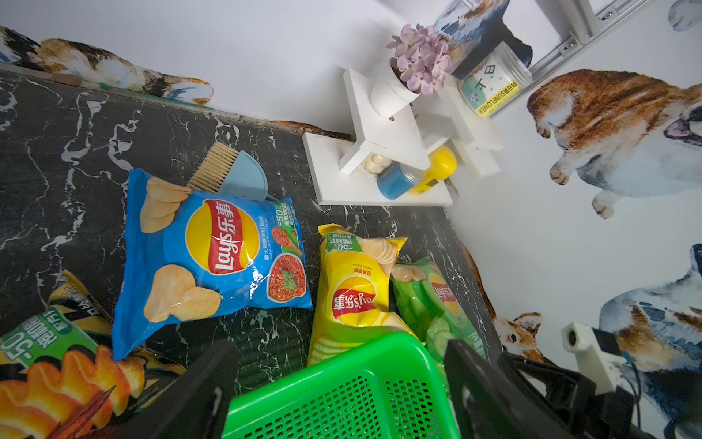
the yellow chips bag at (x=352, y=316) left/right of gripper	right
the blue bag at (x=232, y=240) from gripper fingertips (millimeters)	214
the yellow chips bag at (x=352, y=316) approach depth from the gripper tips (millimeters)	174
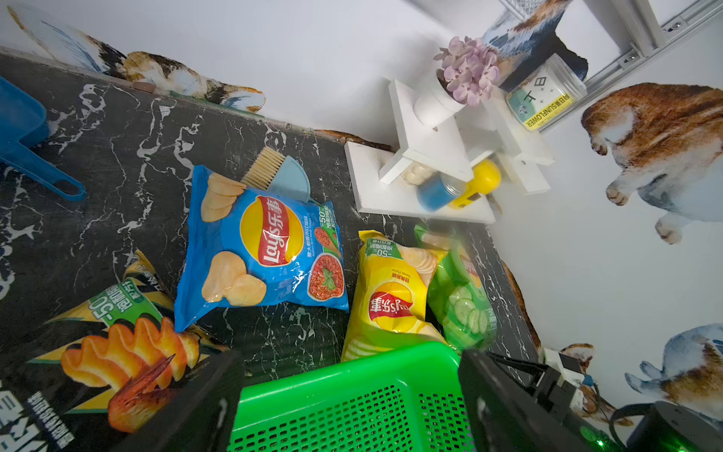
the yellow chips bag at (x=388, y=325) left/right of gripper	right
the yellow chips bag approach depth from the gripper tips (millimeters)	180
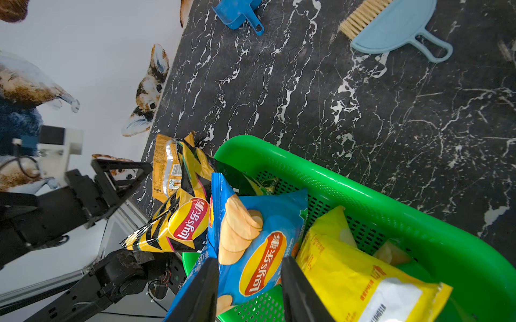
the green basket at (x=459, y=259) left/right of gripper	right
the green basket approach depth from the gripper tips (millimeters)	62
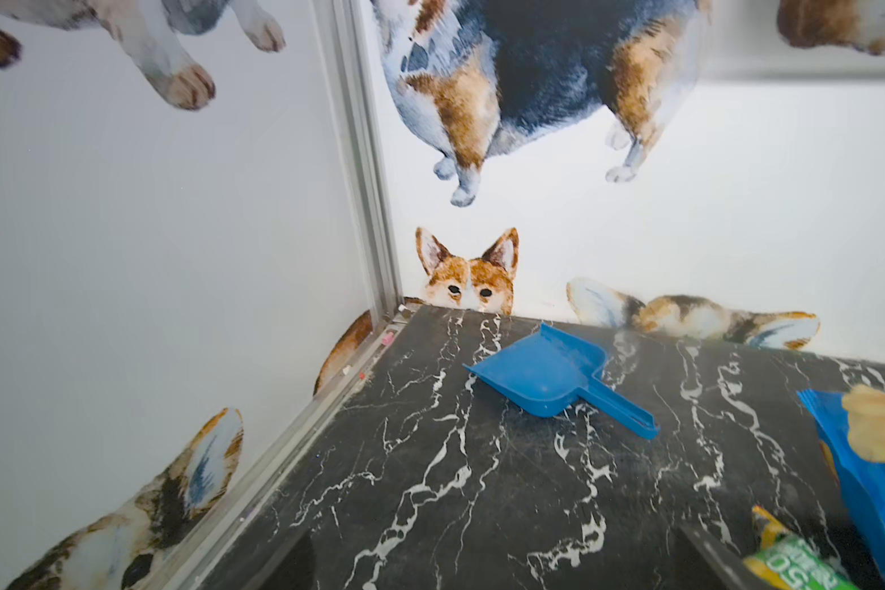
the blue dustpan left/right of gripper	right
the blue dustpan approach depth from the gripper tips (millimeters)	269
